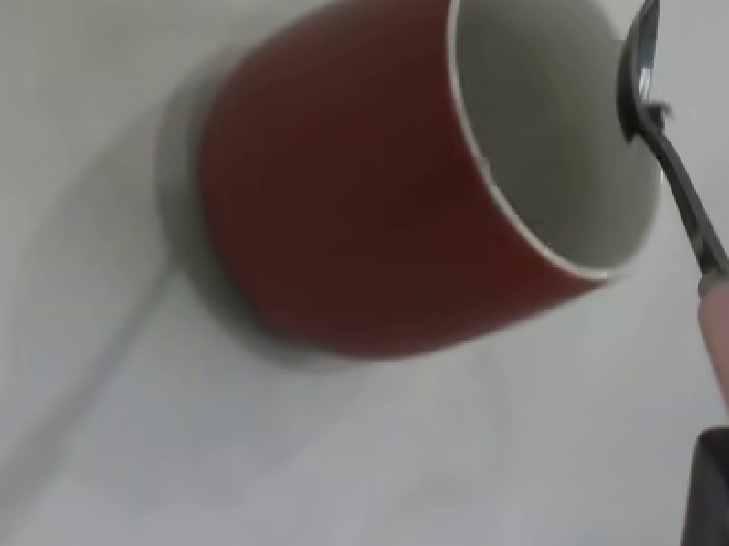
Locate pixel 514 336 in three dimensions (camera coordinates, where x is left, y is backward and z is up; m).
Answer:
(-0.051, -0.377, -0.022)

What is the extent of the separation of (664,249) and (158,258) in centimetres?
25.1

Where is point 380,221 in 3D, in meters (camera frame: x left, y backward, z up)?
(-0.004, -0.243, 0.011)

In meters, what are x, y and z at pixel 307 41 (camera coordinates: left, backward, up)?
(0.013, -0.258, 0.054)

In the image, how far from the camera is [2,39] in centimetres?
26.8

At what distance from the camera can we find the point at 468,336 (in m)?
0.275

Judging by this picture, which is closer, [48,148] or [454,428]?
[48,148]

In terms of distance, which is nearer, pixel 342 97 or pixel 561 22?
pixel 342 97

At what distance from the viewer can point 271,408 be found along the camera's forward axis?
0.971ft

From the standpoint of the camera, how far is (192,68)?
306mm

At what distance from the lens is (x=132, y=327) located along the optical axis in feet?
0.894

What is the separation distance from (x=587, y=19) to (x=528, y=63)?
0.73 inches

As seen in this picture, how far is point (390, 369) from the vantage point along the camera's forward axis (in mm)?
331

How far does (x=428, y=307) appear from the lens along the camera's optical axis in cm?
25.8

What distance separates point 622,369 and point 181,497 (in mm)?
204

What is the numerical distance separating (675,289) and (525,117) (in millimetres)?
189

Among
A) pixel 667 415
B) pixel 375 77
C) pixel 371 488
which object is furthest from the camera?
pixel 667 415

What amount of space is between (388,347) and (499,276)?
0.048m

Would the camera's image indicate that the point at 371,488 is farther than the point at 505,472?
No

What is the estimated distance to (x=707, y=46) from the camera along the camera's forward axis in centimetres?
53.8

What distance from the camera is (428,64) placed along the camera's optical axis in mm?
234

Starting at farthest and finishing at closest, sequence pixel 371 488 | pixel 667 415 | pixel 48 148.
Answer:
1. pixel 667 415
2. pixel 371 488
3. pixel 48 148

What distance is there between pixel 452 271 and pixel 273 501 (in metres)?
0.085
